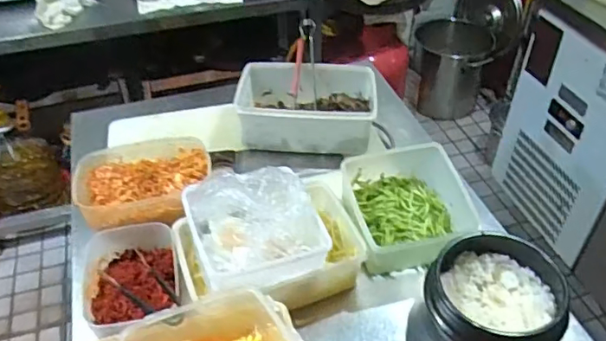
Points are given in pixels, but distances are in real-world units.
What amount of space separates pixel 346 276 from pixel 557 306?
24.6 cm

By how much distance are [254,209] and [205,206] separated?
0.182 ft

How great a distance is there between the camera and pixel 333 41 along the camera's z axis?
1720 millimetres

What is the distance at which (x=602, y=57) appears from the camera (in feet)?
3.969

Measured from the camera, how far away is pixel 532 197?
1.571 metres

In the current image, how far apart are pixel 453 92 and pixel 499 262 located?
1504mm

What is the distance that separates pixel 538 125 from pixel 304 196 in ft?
3.426

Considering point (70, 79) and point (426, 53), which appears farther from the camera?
point (426, 53)

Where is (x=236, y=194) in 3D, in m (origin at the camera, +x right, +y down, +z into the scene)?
(-0.075, 0.027, 0.615)

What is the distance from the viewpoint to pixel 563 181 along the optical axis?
1.435 m

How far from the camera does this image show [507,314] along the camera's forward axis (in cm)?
64.9

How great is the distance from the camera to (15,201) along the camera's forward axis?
1.701 metres

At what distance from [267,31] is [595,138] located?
34.77 inches

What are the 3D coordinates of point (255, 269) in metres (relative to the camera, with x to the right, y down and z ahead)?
(-0.052, 0.110, 0.604)

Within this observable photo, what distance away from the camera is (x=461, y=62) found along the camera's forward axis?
2.050 m

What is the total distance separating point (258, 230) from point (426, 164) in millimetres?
278

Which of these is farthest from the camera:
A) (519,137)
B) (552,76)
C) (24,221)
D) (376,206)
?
(24,221)

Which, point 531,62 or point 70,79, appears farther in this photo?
point 70,79

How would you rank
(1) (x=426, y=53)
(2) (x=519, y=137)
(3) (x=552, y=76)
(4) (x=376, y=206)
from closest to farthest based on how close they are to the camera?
(4) (x=376, y=206) < (3) (x=552, y=76) < (2) (x=519, y=137) < (1) (x=426, y=53)

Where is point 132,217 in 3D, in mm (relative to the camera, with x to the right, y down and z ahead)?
(-222, 62, 711)

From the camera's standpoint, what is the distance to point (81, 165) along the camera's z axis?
75.1cm

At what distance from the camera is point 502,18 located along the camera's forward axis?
81.78 inches
